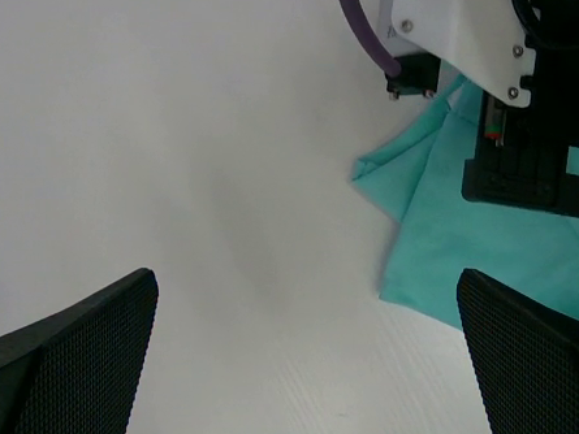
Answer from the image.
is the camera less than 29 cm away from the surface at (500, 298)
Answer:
yes
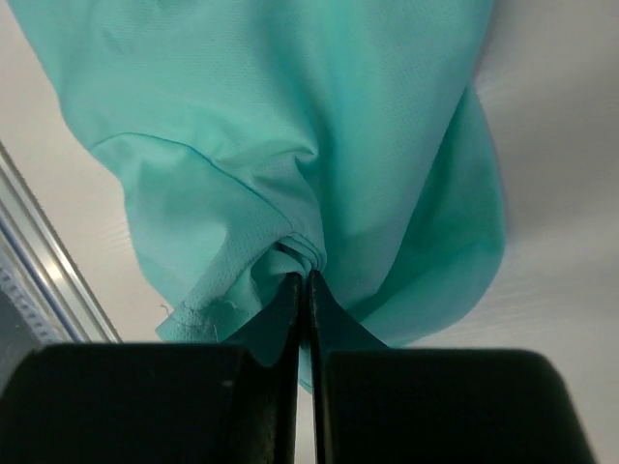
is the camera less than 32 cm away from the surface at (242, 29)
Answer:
yes
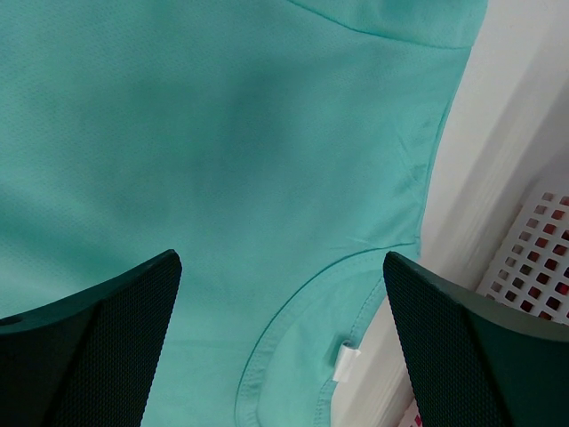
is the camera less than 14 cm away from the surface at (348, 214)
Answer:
no
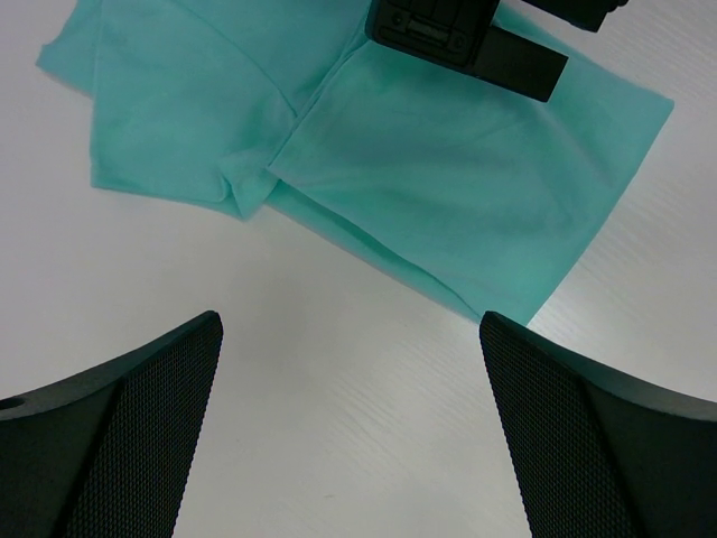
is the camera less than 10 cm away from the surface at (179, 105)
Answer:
no
